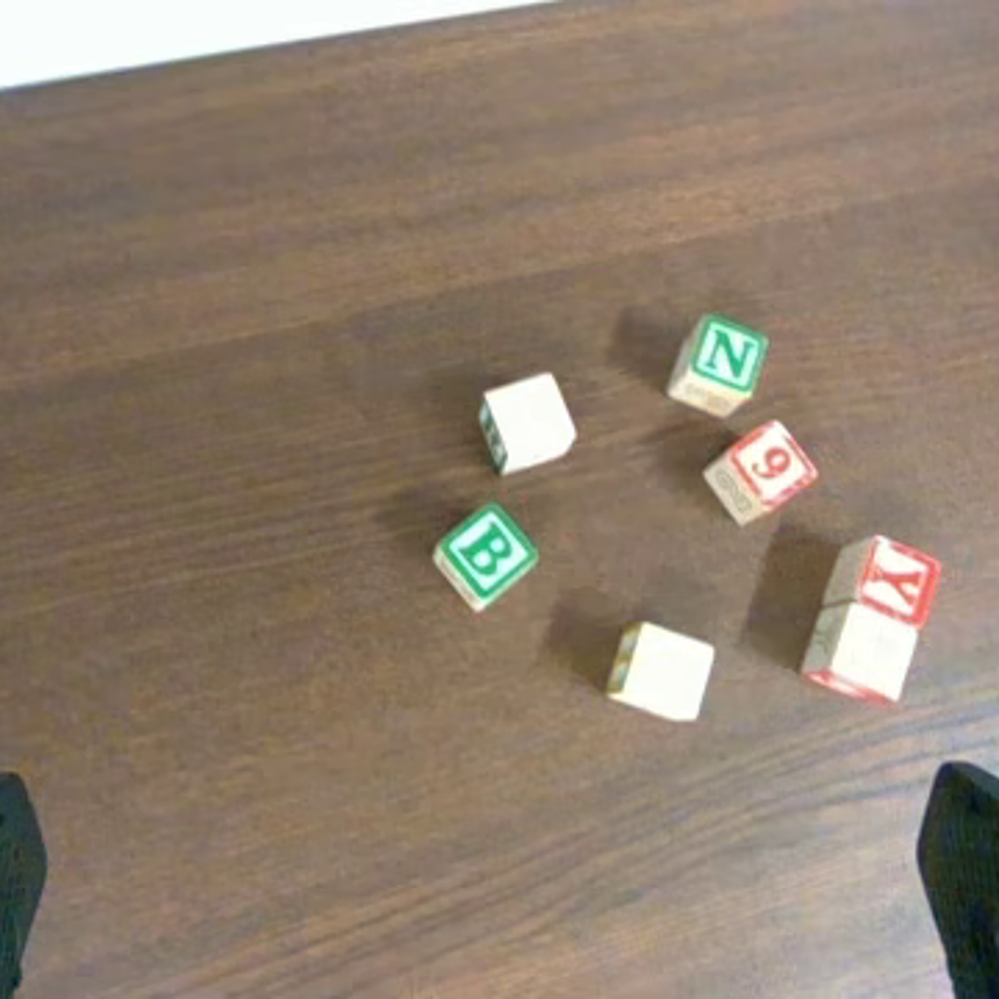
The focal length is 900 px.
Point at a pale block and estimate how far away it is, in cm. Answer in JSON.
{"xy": [661, 670], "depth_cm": 35.8}
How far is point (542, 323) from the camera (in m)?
0.425
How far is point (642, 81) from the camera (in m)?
0.466
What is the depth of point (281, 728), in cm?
36.6
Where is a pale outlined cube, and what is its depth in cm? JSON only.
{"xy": [717, 373], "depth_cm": 39.3}
